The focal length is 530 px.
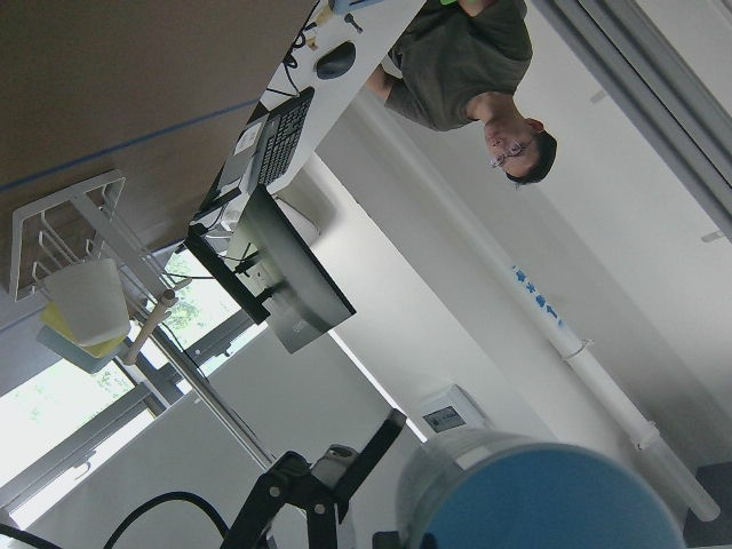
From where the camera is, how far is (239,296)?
1220mm

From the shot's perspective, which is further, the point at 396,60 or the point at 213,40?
the point at 396,60

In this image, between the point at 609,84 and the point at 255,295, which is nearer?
the point at 609,84

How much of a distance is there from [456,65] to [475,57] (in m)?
0.062

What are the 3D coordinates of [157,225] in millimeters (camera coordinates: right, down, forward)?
(-363, -89, 923)

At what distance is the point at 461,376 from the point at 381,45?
1.738 metres

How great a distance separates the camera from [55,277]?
0.577m

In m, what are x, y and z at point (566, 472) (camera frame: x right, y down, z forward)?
(0.072, 0.070, 0.191)

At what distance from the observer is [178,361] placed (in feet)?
4.270

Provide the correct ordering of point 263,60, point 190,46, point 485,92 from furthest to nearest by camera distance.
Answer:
point 485,92
point 263,60
point 190,46

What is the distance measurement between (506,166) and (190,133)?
1291mm

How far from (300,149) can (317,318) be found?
63.9 centimetres

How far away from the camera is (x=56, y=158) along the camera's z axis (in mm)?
544

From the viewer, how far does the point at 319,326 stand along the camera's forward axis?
46.37 inches

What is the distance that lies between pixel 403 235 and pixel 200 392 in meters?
1.385

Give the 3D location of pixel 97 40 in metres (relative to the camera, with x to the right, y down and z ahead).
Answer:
(-0.226, -0.199, 0.445)

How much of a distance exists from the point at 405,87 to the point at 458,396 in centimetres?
151.7

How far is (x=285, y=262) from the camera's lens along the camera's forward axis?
43.92 inches

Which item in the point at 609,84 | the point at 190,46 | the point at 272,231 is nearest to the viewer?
the point at 609,84

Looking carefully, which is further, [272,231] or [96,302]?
[272,231]

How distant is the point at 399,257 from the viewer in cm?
245.0

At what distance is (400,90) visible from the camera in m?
1.857

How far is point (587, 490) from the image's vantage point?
190mm
